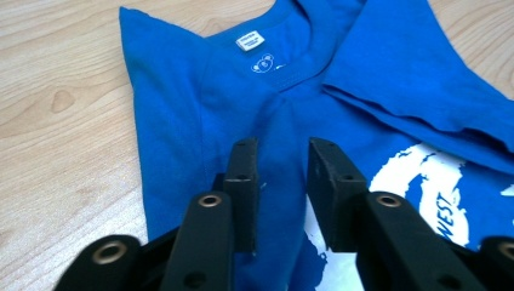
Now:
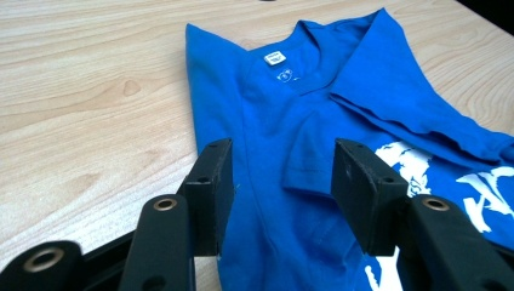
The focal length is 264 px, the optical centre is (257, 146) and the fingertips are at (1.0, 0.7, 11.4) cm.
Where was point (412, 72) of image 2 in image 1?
[435, 43]
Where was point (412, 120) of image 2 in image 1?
[437, 113]
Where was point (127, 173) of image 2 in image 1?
[50, 226]
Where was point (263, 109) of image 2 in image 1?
[229, 114]
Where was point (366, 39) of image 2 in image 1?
[371, 3]
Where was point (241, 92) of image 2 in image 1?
[198, 93]
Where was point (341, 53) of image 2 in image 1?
[338, 25]
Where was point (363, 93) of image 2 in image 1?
[367, 80]
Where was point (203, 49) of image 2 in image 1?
[144, 40]
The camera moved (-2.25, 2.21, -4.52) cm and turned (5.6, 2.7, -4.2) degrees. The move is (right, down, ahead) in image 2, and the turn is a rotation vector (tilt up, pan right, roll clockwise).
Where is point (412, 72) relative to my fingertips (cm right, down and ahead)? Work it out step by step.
Match in image 1: (435, 43)
Lens distortion: small
With the camera's turn undone = (435, 43) rotated by (-5.6, -2.7, 4.2) degrees = (418, 86)
Parallax in y = 86 - 72 = 14 px
Pixels from centre = 86 - 146 = -60 px
Depth = (focal length × move down - pixels from centre × move ahead) / parallax = (264 × 2.21 - (-60) × (-4.52)) / 14 = (583.44 - 271.2) / 14 = 312.24 / 14 = 22.3 cm
Right of the camera = (x - centre x) × depth / focal length = (412 - 257) × 22.3 / 264 = 13.1 cm
Down from the camera = (y - centre y) × depth / focal length = (72 - 146) × 22.3 / 264 = -6.3 cm
From the fingertips = (right, down, depth) - fingertips = (13.1, -6.3, 22.3) - (1.0, 0.7, 11.4) = (12.1, -7.0, 10.9) cm
Is that point where the fingertips would close? no
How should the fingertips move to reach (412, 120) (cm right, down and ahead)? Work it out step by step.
Match in image 1: (437, 113)
Lens distortion: small
With the camera's turn undone = (437, 113) rotated by (-5.6, -2.7, 4.2) degrees = (419, 152)
Parallax in y = 152 - 120 = 32 px
Pixels from centre = 152 - 146 = 6 px
Depth = (focal length × move down - pixels from centre × move ahead) / parallax = (264 × 2.21 - 6 × (-4.52)) / 32 = (583.44 - (-27.12)) / 32 = 610.56 / 32 = 19.1 cm
Right of the camera = (x - centre x) × depth / focal length = (412 - 257) × 19.1 / 264 = 11.2 cm
Down from the camera = (y - centre y) × depth / focal length = (120 - 146) × 19.1 / 264 = -1.9 cm
From the fingertips = (right, down, depth) - fingertips = (11.2, -1.9, 19.1) - (1.0, 0.7, 11.4) = (10.2, -2.6, 7.7) cm
Is that point where the fingertips would close? no
